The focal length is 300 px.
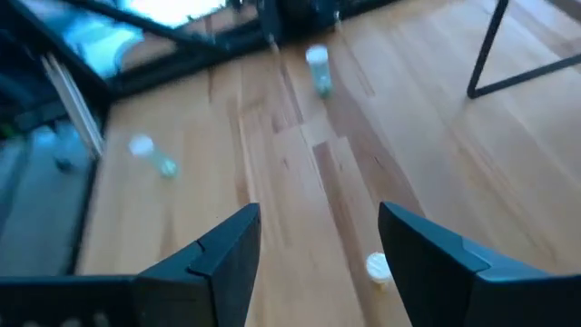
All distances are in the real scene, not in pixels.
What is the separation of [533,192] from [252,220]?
303 millimetres

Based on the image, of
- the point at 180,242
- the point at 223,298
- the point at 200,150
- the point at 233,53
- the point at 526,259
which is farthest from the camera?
the point at 233,53

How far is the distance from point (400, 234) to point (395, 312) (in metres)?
0.204

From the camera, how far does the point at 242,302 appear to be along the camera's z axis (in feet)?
0.266

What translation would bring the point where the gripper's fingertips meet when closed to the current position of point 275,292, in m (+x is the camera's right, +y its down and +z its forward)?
(-0.032, 0.106, 0.177)

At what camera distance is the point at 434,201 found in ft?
0.967

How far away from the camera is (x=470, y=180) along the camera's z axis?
297mm

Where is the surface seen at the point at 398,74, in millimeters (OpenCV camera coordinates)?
(135, -120, 392)

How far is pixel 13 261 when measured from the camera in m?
0.384

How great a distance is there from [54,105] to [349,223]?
54.5 cm

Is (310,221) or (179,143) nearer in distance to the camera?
(310,221)

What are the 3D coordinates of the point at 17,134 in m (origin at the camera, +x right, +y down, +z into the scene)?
(-0.502, -0.052, 0.521)

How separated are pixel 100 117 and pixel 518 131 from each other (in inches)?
23.49

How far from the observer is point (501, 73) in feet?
1.160

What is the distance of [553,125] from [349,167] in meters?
0.215

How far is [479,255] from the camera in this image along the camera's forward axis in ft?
0.217

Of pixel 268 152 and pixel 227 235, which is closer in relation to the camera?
pixel 227 235

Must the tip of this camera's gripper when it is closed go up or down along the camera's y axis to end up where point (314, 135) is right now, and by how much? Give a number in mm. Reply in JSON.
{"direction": "up", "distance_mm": 54}

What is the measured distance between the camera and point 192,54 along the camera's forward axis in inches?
19.57

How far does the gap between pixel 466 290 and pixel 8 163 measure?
2.250ft

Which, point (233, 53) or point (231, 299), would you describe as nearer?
point (231, 299)

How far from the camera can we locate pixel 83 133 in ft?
1.466

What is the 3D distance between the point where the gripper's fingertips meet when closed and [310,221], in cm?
21.0

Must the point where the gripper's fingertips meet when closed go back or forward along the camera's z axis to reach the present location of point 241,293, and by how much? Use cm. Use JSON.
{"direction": "back", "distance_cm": 3.0}

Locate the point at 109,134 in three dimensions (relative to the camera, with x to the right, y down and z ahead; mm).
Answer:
(-305, -47, 473)

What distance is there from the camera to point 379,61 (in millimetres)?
413

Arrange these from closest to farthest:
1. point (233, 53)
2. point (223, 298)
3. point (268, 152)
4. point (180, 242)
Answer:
1. point (223, 298)
2. point (180, 242)
3. point (268, 152)
4. point (233, 53)
